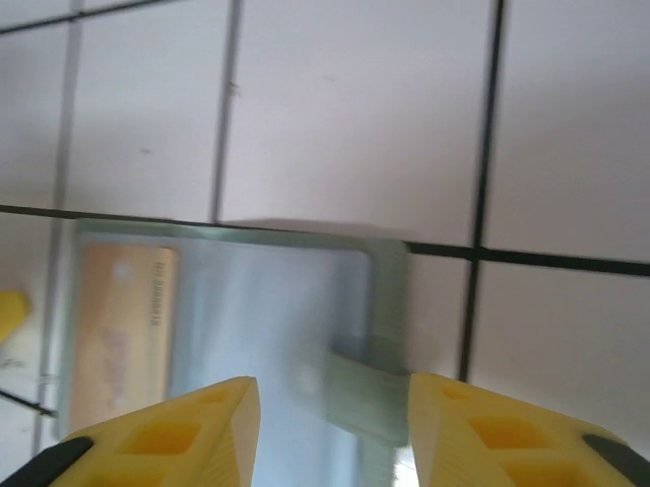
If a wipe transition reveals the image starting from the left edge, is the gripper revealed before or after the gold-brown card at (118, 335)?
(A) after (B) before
(A) after
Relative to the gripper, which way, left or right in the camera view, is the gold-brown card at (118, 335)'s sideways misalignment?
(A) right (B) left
(B) left
